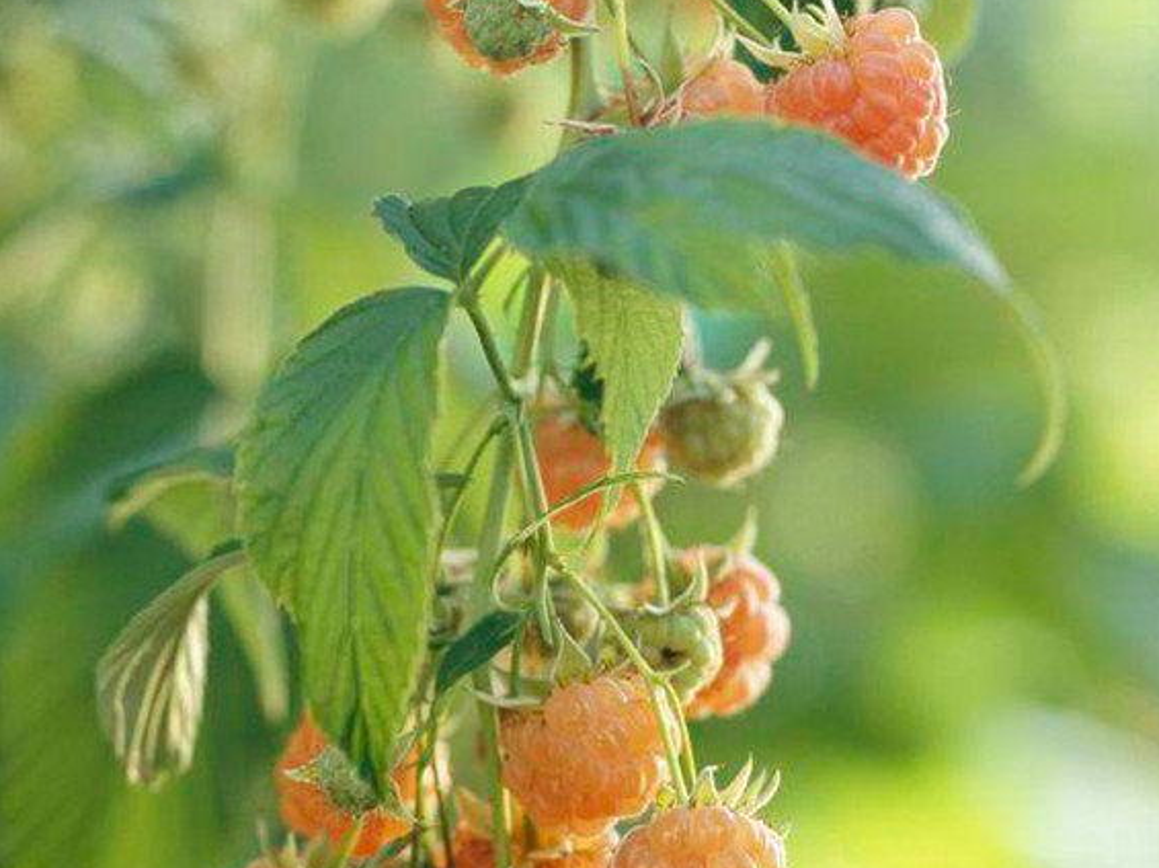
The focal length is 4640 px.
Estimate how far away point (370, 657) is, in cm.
50.0
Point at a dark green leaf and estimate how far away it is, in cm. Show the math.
Pixel: (353, 505)
Edge pixels: (364, 298), (370, 780)
Size in pixels = √((370 - 364)² + (780 - 298)²) = 482 px
Actual size ≈ 5.2 cm
Depth = focal length · actual size / size in pixels = 4640 · 5.2 / 482 = 50.1 cm
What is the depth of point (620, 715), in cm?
51.6
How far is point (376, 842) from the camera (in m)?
0.541
